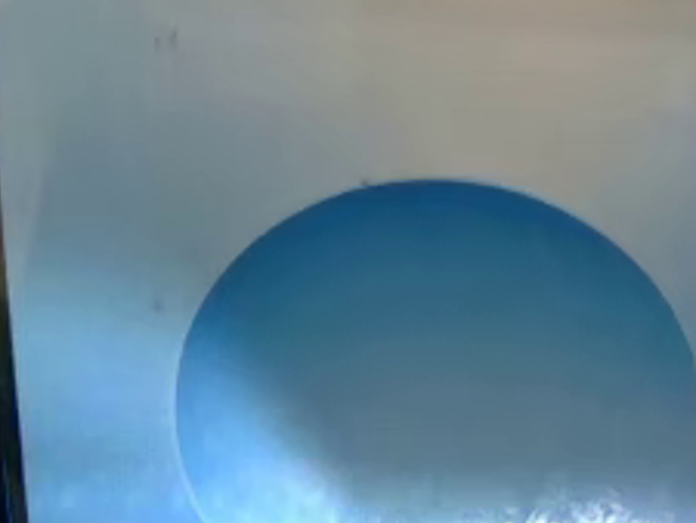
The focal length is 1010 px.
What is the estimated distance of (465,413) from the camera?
82mm

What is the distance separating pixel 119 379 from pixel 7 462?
0.045ft

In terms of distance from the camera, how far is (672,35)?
0.070 meters

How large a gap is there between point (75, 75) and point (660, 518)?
59 mm

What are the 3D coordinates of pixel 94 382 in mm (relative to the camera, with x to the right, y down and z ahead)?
(-20, 10, 86)

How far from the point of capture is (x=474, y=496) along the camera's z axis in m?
0.085

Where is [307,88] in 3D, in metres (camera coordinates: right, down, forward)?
(-0.003, -0.013, 0.074)

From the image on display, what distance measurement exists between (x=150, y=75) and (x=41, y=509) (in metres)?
0.040

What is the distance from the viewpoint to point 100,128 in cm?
7.7

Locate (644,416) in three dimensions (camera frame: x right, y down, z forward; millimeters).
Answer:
(24, 13, 81)

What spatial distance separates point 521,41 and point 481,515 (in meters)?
0.040

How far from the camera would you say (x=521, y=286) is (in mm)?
78

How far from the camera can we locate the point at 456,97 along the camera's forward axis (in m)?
0.073

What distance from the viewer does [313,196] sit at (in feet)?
0.253

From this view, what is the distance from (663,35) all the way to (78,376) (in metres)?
0.054

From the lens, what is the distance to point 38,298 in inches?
3.29

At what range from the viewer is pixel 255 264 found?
80 mm
